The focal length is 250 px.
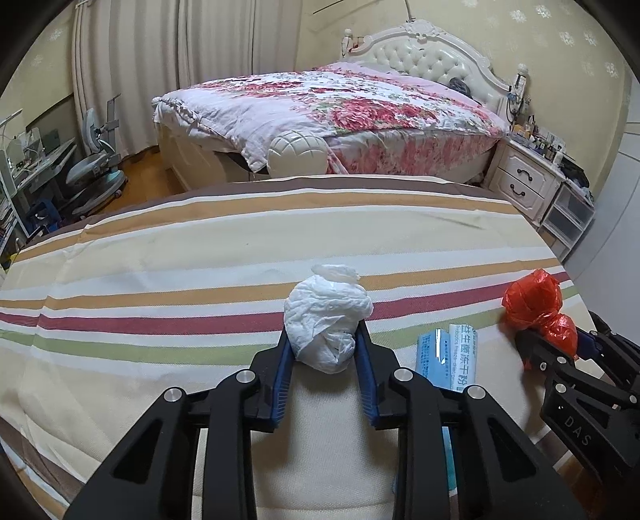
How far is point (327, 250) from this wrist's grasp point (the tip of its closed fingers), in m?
0.063

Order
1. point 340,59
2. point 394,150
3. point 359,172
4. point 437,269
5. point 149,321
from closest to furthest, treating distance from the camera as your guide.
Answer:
point 149,321 → point 437,269 → point 359,172 → point 394,150 → point 340,59

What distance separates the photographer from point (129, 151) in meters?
1.659

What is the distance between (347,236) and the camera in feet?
0.596

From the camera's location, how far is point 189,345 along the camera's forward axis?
0.118 m

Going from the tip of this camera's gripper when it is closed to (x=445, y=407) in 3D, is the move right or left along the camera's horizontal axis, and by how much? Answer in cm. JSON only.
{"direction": "right", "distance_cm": 4.0}

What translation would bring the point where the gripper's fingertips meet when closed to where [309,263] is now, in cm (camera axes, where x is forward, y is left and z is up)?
(3.2, 0.9, 3.8)

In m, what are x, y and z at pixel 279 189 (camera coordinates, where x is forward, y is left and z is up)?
(0.220, 0.041, 0.075)

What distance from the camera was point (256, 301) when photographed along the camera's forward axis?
0.464 feet

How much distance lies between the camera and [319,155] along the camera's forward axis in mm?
319

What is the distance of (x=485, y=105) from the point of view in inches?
50.27

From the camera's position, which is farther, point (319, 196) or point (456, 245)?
point (319, 196)

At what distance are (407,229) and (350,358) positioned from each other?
129 millimetres

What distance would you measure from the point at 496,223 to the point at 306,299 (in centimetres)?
23.2

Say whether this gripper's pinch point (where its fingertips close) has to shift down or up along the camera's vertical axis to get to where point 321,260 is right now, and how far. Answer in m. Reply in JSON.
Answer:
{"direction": "up", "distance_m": 0.041}

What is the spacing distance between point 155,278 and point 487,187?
73.61 inches

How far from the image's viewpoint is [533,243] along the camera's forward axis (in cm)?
19.9

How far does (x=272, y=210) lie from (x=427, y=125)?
2.070 feet

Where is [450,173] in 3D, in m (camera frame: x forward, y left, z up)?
(0.877, -0.532, 0.400)

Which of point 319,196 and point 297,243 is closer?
point 297,243

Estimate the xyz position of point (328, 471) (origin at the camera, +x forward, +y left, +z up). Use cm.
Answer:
(8.3, -0.2, -9.1)

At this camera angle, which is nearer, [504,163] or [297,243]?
[297,243]

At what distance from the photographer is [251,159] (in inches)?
13.94

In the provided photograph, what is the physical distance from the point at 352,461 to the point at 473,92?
222.5cm

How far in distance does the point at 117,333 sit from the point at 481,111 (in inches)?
68.87

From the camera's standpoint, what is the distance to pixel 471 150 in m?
0.885

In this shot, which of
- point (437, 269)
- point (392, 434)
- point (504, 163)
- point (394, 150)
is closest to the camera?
point (392, 434)
